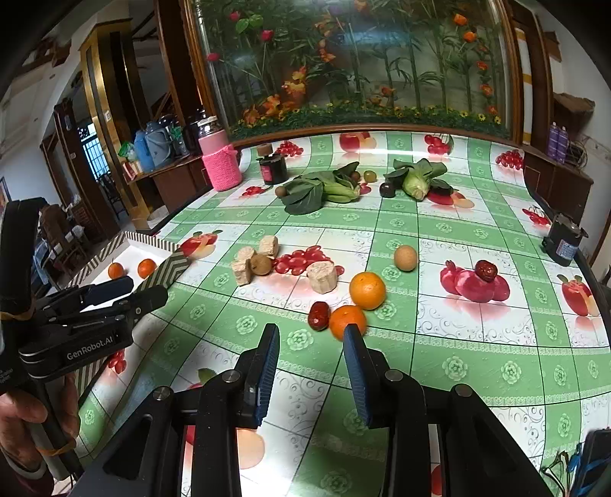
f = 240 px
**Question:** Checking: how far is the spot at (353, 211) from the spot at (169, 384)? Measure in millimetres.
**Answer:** 326 millimetres

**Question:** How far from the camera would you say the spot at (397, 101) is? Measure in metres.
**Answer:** 0.929 metres

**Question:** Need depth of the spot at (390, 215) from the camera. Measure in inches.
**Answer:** 12.7 inches

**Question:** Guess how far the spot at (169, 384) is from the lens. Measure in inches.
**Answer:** 6.9 inches

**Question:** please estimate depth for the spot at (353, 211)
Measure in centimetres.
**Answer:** 34.3 centimetres

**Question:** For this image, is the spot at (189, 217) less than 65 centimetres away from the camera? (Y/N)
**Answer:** Y

